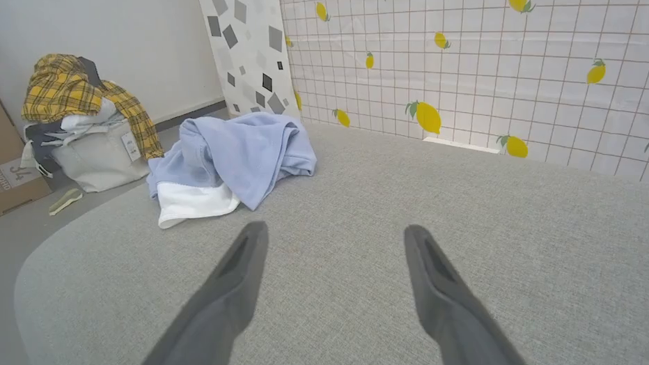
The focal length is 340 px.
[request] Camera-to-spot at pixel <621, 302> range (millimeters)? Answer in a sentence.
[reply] From where the picture was taken, the spot at pixel <621, 302> is about 220 millimetres away.
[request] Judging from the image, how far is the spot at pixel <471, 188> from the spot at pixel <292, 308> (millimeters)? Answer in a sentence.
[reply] The segment joining the spot at pixel <471, 188> and the spot at pixel <292, 308> has a length of 228 millimetres.
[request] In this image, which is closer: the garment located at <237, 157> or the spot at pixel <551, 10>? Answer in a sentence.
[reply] In this photo, of the garment located at <237, 157> and the spot at pixel <551, 10>, the one closer to the camera is the garment located at <237, 157>.
